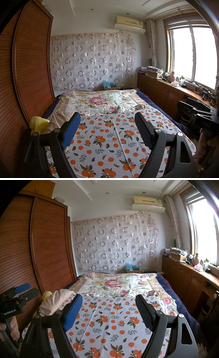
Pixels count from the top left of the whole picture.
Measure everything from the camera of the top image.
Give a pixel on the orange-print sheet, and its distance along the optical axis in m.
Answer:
[109,137], 0.327 m

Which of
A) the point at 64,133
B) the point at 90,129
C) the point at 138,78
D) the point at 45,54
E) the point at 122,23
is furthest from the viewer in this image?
the point at 138,78

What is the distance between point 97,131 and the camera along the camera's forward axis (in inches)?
14.02

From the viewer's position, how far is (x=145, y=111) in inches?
19.88

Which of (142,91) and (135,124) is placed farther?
(142,91)

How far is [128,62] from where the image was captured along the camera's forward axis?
6.702 ft

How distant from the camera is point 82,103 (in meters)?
1.100

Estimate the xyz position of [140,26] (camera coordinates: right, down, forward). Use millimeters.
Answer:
(882, -1720, 1596)

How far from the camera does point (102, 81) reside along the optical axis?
83.14 inches

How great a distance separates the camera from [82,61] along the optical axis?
1.826 meters

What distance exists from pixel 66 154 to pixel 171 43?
2.449m

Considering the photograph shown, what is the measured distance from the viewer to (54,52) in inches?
62.20

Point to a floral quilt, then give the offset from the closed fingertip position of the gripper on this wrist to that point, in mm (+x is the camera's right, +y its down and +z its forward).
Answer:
(98, 101), offset (-117, 93, 1041)

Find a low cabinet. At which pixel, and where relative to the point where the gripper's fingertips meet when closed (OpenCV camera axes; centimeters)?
(164,90), offset (110.4, -6.8, 123.4)

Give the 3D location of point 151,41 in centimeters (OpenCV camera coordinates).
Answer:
(115.3, -132.7, 171.9)

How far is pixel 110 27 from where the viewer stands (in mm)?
1648

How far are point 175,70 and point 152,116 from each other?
1.775 metres

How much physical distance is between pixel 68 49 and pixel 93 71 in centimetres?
84.0

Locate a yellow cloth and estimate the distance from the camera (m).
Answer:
(38, 123), 0.368 m

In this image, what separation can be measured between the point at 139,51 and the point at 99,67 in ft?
3.848

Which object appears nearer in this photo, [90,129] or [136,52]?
[90,129]
